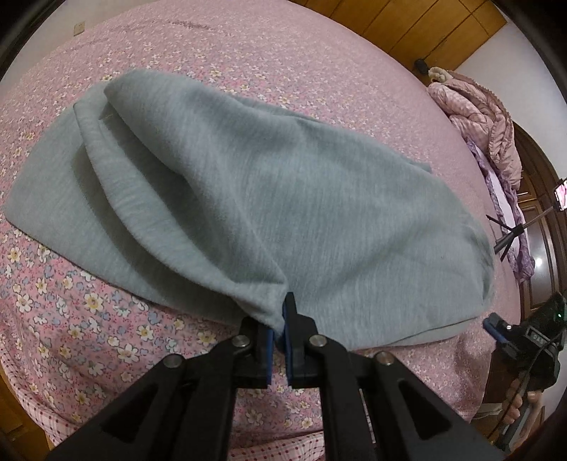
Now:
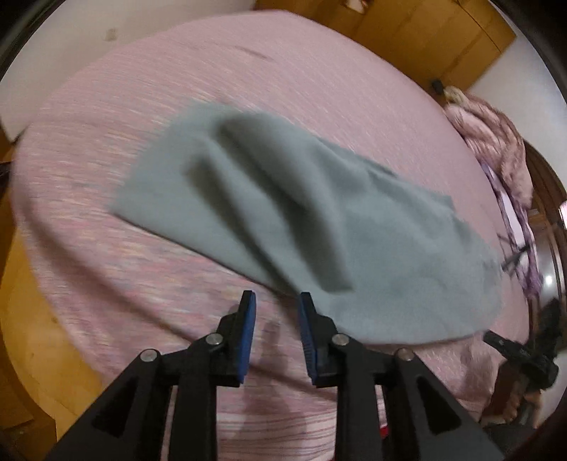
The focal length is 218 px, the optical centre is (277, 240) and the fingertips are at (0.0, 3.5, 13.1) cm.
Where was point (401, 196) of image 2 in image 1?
[352, 150]
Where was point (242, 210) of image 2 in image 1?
[108, 191]
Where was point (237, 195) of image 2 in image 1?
[105, 174]
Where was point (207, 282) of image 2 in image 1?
[66, 289]
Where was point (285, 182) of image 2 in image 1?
[153, 142]
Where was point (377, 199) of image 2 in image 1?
[312, 155]
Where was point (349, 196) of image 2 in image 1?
[265, 153]
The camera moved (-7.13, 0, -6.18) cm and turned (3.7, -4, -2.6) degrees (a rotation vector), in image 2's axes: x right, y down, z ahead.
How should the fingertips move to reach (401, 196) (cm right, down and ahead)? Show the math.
Same point in image 1: (352, 150)
Lens distortion: too large to triangulate
Estimated depth ≈ 22.6 cm
Right of the camera ≈ 14.8 cm
Down from the camera ≈ -5.3 cm
Offset = (right, down, depth) - fingertips = (14.8, -5.3, 22.6) - (0.0, 3.5, 13.1) = (14.8, -8.8, 9.5) cm
Between the fingers? no
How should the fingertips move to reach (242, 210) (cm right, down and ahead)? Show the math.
Same point in image 1: (108, 191)
Lens distortion: too large to triangulate
Estimated depth ≈ 16.0 cm
Right of the camera = (x - centre x) · depth / focal length = (242 - 277) · 16.0 / 218 = -2.6 cm
Down from the camera = (y - centre y) · depth / focal length = (210 - 240) · 16.0 / 218 = -2.2 cm
Offset = (right, down, depth) - fingertips = (-2.6, -2.2, 16.0) - (0.0, 3.5, 13.1) = (-2.6, -5.7, 2.9) cm
Between the fingers? no
